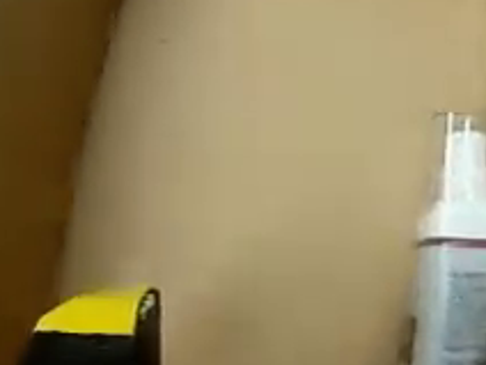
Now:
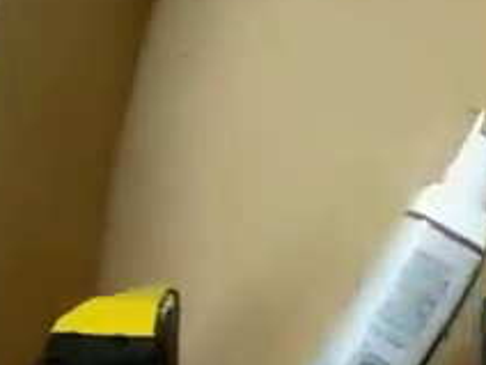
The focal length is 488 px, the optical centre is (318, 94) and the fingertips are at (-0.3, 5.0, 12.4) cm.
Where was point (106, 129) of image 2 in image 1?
[74, 116]
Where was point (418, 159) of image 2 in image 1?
[402, 159]
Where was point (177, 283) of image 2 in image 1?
[156, 282]
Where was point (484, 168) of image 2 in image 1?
[475, 161]
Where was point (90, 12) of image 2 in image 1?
out of view
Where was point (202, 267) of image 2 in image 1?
[175, 262]
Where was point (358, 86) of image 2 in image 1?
[338, 80]
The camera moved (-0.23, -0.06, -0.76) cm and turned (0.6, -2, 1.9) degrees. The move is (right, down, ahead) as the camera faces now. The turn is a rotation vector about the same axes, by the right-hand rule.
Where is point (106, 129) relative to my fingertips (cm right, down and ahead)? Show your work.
Same point in image 1: (74, 116)
Lens distortion: too large to triangulate
Estimated depth: about 16.2 cm
Right of the camera: about -7.6 cm
Down from the camera: about 1.3 cm
Offset = (right, down, depth) - fingertips = (-7.6, 1.3, 16.2) - (-0.3, 5.0, 12.4) = (-7.3, -3.7, 3.8) cm
Between the fingers? no
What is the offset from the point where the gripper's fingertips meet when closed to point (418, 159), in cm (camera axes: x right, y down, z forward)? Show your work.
Same point in image 1: (402, 159)
Lens distortion: small
With the camera's turn undone = (402, 159) rotated by (-0.6, 2, -1.9) degrees = (422, 162)
Parallax in x = 422 - 418 = 4 px, too small to triangulate
Estimated depth: about 16.8 cm
Right of the camera = (x - centre x) * depth / focal length = (418 - 318) * 16.8 / 488 = 3.4 cm
Down from the camera = (y - centre y) * depth / focal length = (159 - 94) * 16.8 / 488 = 2.2 cm
Offset = (right, down, depth) - fingertips = (3.4, 2.2, 16.8) - (-0.3, 5.0, 12.4) = (3.7, -2.8, 4.4) cm
Between the fingers? no
